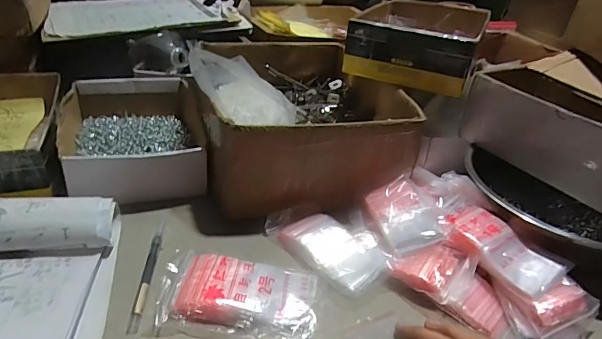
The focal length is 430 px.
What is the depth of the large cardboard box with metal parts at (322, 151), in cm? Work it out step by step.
Edge pixels: (201, 119), (426, 119)
Actual span across the line of sight ~ 32.4 cm
Apparent span = 426 - 201 = 225 px
Distance = focal length * actual span / apparent span = 430 * 32.4 / 225 = 61.9 cm
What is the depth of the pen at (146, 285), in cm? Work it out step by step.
Edge pixels: (162, 223), (131, 334)
Actual span across the line of sight ~ 11.2 cm
Apparent span = sqrt((162 - 131)**2 + (334 - 223)**2) = 115 px
Distance = focal length * actual span / apparent span = 430 * 11.2 / 115 = 41.9 cm
